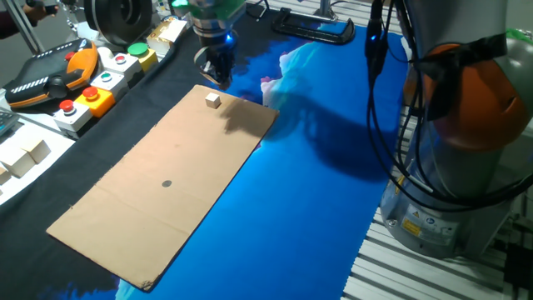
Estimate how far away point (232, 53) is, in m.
0.97
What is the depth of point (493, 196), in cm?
67.5
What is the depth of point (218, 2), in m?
0.79
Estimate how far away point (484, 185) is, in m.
0.65
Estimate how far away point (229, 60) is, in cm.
94.8
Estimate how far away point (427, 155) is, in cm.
68.8
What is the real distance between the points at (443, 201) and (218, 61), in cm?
57.7
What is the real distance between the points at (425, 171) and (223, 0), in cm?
52.0
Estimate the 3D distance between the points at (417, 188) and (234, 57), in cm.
54.4
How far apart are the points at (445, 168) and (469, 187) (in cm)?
4.8
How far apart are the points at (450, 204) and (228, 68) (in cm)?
59.5
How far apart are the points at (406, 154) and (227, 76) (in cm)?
48.5
